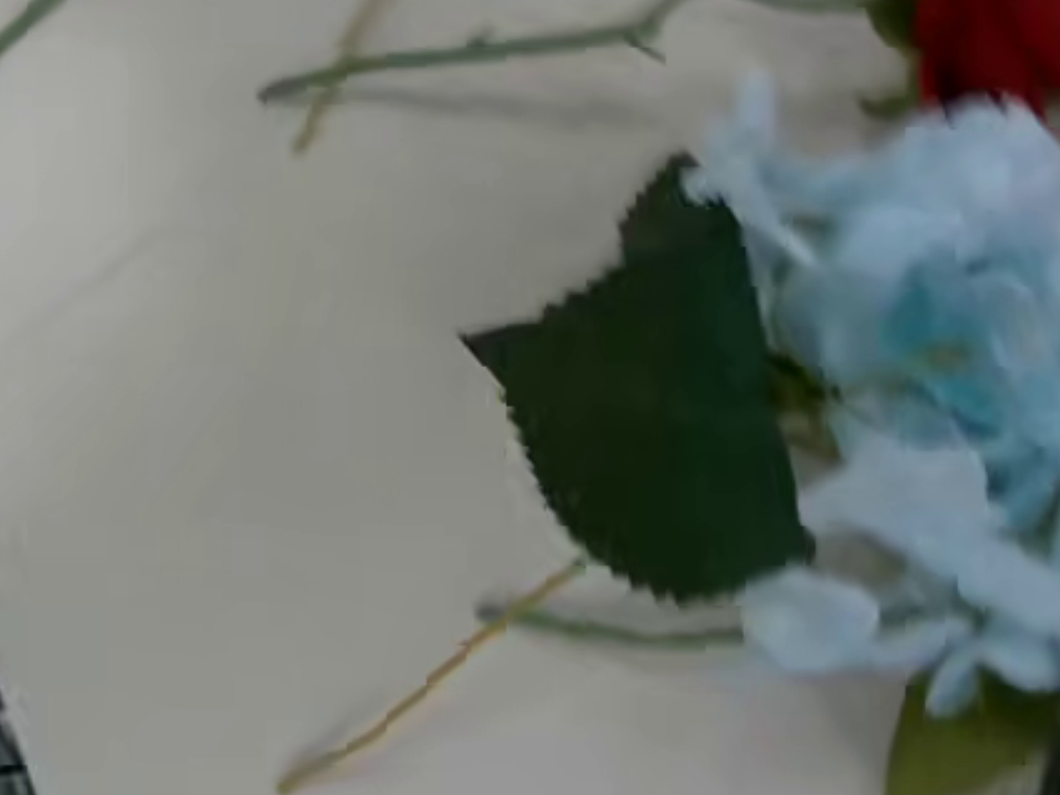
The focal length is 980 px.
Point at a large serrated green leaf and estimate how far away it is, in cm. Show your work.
Location: (926, 761)
Endpoints: (891, 749), (1048, 743)
Size in pixels = sqrt((1048 - 891)**2 + (749 - 743)**2) = 157 px
True size ~ 4.1 cm
Distance = focal length * true size / size in pixels = 980 * 4.1 / 157 = 25.6 cm
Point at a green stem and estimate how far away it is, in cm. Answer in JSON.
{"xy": [647, 26], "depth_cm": 32.6}
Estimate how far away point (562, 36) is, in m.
0.338
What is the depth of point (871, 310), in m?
0.213
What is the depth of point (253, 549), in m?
0.368
